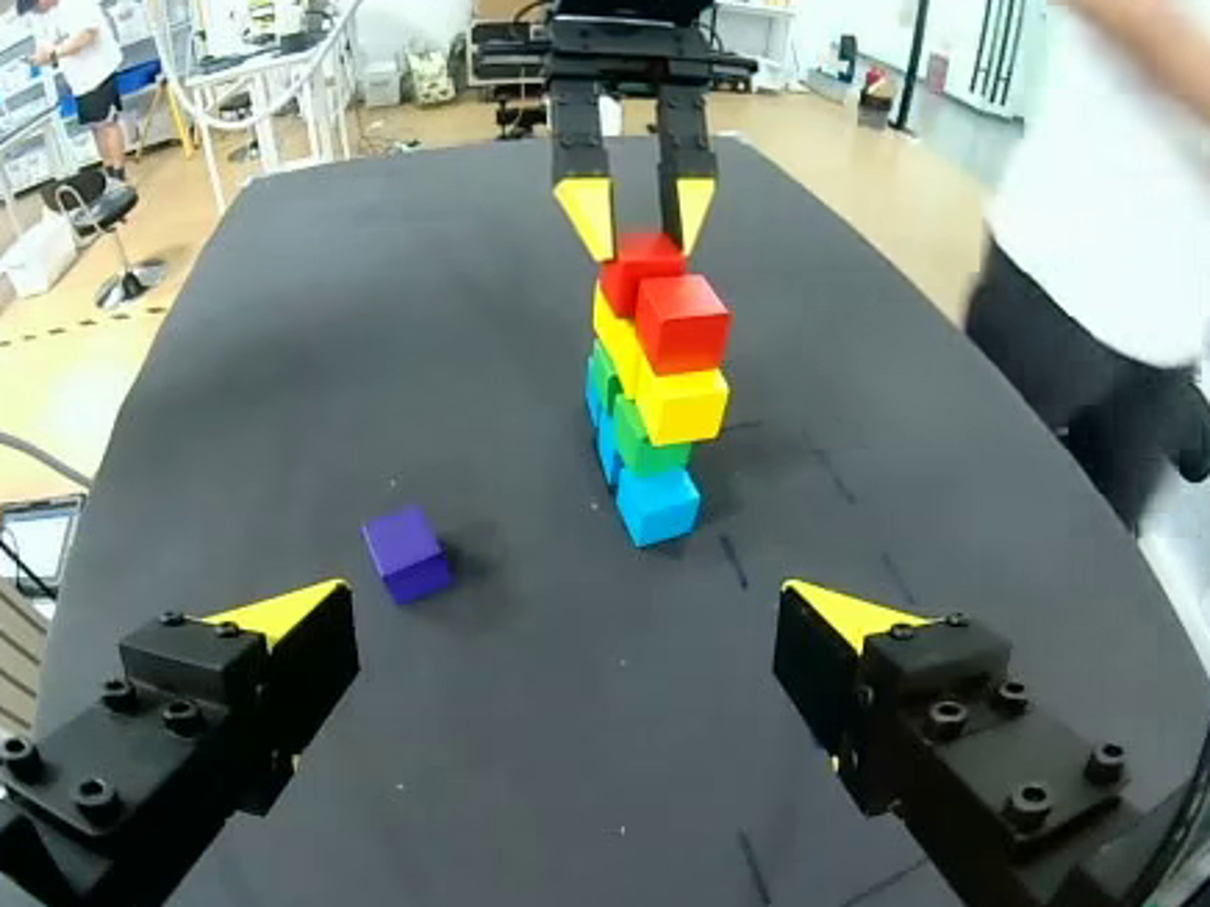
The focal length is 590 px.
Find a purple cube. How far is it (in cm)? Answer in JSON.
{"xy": [412, 564], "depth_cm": 23.6}
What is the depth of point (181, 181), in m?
2.643
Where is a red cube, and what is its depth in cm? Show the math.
Pixel: (684, 320)
Opposite edges: (684, 275), (684, 373)
Size in pixels = 373 - 275 = 98 px
Real size ~ 4.1 cm
Depth = focal length * real size / size in pixels = 590 * 4.1 / 98 = 24.7 cm
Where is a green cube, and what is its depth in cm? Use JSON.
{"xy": [639, 453], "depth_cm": 26.6}
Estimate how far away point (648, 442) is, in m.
0.262
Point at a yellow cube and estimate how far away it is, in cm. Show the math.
Pixel: (684, 403)
Opposite edges: (636, 403), (722, 410)
Size in pixels = sqrt((722 - 636)**2 + (410 - 403)**2) = 86 px
Real size ~ 3.6 cm
Depth = focal length * real size / size in pixels = 590 * 3.6 / 86 = 24.7 cm
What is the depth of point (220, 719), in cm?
5.2
